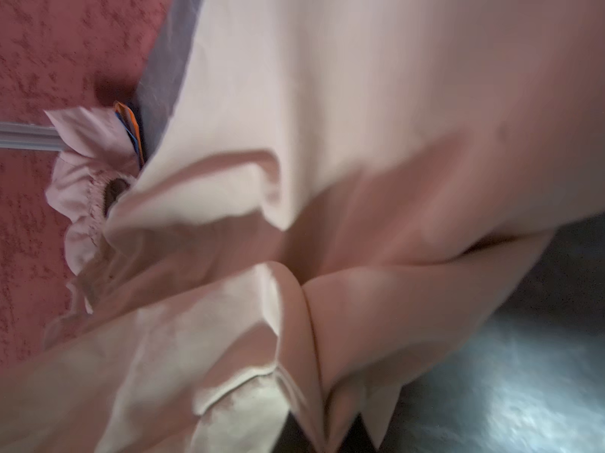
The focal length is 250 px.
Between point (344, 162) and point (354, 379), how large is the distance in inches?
3.34

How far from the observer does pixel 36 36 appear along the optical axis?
1.130ft

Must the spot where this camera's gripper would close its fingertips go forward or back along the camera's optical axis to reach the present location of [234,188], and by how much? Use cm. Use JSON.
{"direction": "forward", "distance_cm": 7.9}

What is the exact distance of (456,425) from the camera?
4.41 inches

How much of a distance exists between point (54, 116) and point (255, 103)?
1.327 ft

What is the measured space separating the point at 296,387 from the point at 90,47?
1.667 feet

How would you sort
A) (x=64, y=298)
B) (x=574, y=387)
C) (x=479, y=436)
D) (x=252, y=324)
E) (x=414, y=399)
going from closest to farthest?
(x=574, y=387) → (x=479, y=436) → (x=414, y=399) → (x=252, y=324) → (x=64, y=298)

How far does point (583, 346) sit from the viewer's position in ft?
0.256

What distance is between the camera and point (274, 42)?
0.428 feet

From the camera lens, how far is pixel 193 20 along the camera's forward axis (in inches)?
9.61

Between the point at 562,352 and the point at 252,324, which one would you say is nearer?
the point at 562,352

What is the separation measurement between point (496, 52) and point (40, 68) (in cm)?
57.8

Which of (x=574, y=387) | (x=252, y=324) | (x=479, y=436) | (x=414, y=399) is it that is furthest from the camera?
(x=252, y=324)

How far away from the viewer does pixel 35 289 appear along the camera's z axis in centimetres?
54.9

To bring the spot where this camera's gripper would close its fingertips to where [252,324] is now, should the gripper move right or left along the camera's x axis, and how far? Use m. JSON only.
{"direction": "left", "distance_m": 0.034}

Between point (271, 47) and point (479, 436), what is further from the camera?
point (271, 47)

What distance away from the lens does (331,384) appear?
0.255 ft

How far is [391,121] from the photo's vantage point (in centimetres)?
10.5

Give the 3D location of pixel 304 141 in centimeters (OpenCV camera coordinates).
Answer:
(0.1, -4.1, 12.9)

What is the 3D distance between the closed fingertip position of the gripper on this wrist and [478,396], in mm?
72

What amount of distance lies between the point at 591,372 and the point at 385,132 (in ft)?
0.346

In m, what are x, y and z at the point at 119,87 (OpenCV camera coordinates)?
(-0.326, -0.234, 0.473)

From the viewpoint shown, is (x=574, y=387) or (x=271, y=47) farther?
(x=271, y=47)

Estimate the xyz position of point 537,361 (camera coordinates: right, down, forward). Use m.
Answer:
(0.085, 0.046, 0.087)

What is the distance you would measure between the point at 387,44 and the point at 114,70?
1.644 ft

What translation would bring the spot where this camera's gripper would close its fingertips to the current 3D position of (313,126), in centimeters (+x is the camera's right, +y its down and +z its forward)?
(0.0, -9.5, 3.1)

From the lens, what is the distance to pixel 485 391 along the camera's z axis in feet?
0.333
